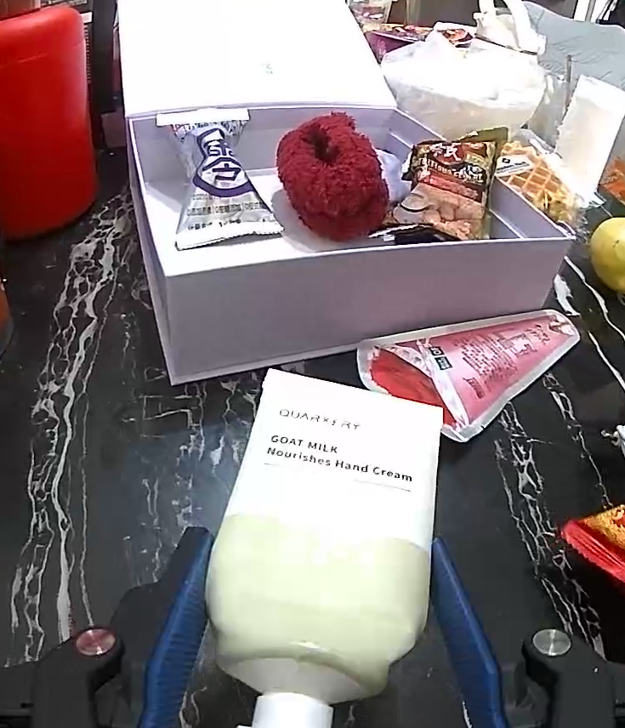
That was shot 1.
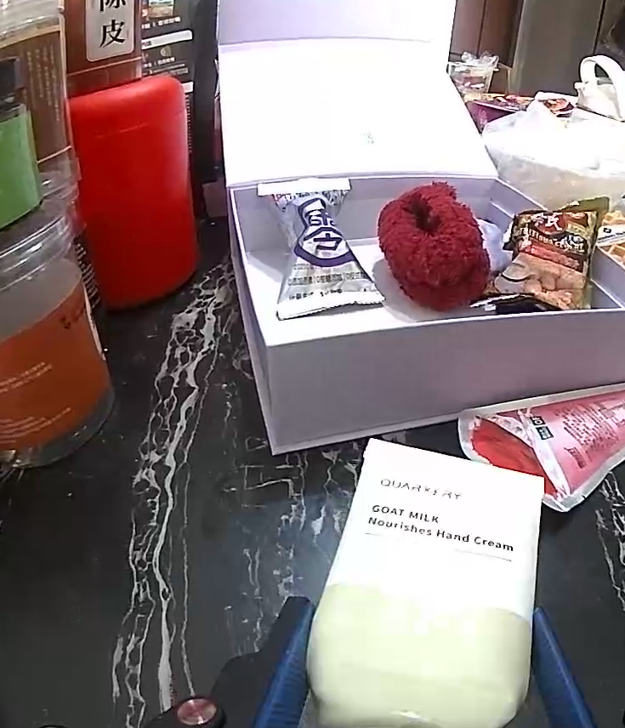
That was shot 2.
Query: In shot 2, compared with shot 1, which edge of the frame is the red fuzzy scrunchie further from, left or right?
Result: left
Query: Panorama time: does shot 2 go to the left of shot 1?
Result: yes
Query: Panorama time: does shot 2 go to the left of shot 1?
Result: yes
